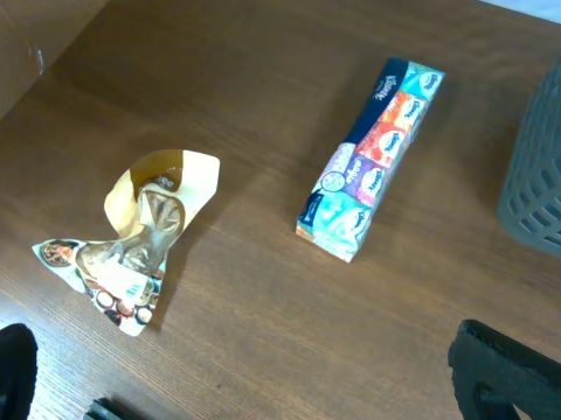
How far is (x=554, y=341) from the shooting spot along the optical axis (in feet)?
1.362

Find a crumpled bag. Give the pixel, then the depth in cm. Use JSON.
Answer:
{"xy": [143, 246], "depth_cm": 41.6}

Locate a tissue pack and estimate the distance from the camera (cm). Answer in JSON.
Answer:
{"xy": [372, 158], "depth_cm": 43.4}

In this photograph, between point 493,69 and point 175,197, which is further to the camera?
point 493,69

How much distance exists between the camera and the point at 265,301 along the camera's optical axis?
430 mm

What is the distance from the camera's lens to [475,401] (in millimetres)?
91

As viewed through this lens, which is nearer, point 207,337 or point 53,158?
point 207,337

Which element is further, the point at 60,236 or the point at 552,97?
the point at 60,236

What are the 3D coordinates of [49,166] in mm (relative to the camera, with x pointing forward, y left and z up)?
(497, 313, 60)

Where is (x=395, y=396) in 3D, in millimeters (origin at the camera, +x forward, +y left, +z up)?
(395, -118, -192)

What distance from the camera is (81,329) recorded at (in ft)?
1.368

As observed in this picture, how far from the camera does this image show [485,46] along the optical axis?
57.1 centimetres

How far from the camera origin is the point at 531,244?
447 millimetres

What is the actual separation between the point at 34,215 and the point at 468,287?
535 mm

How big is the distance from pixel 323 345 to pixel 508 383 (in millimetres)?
353

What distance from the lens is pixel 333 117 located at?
0.524 m

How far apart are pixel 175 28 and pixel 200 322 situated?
0.452 metres

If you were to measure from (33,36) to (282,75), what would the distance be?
0.359m

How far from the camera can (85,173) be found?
1.616 ft
